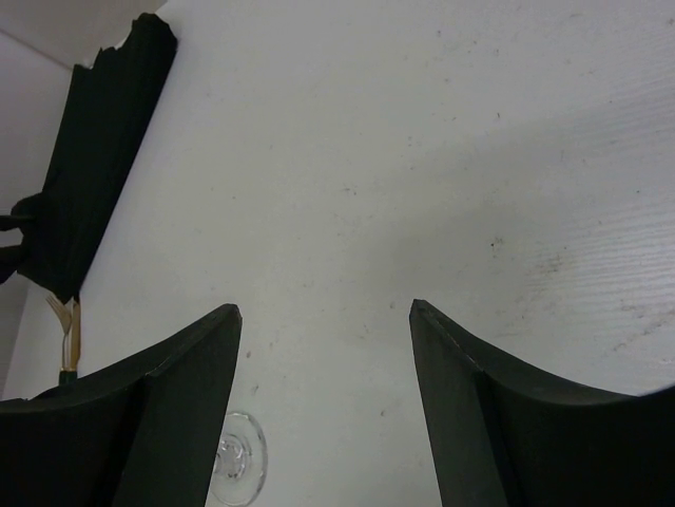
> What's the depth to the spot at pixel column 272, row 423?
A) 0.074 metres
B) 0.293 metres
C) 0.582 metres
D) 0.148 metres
B
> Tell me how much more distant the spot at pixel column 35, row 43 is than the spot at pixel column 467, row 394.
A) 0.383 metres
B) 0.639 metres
B
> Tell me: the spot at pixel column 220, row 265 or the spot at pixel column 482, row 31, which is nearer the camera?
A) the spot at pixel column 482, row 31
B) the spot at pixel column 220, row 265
A
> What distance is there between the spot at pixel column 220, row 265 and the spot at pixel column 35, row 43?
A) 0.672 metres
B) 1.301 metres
A
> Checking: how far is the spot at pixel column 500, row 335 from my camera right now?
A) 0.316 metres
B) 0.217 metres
B
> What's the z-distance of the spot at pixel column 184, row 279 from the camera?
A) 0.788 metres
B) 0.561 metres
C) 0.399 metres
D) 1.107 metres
C
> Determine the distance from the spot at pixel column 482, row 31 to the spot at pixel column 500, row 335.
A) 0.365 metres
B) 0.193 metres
B
